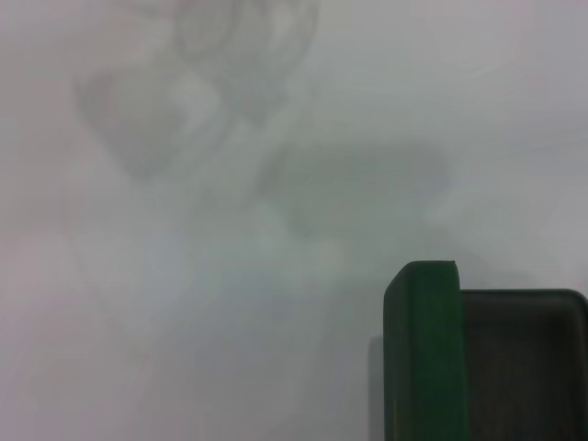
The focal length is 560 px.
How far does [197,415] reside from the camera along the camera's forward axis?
300 millimetres

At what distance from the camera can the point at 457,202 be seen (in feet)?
0.980

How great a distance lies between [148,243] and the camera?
0.352 meters

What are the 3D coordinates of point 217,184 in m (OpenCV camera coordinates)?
(-0.044, -0.025, 0.352)

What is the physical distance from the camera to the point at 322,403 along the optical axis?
0.282 meters

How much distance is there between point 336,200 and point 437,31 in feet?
0.402

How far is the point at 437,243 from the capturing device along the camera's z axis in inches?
11.57

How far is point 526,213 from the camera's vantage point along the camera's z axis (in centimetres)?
28.6

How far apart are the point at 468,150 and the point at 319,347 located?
0.134 meters

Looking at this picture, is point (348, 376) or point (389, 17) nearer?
point (348, 376)

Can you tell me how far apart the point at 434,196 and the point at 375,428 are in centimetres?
12.4

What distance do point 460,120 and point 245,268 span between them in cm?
14.8

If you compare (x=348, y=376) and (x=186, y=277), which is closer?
(x=348, y=376)

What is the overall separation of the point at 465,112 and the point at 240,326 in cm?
17.4

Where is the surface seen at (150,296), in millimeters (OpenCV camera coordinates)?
(-83, 44, 337)

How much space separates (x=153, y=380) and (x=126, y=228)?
10.1cm

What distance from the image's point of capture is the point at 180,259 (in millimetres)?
340

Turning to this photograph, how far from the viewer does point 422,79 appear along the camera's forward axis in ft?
1.093

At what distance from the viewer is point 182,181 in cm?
36.2

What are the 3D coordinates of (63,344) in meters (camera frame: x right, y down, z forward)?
(-0.136, 0.073, 0.343)
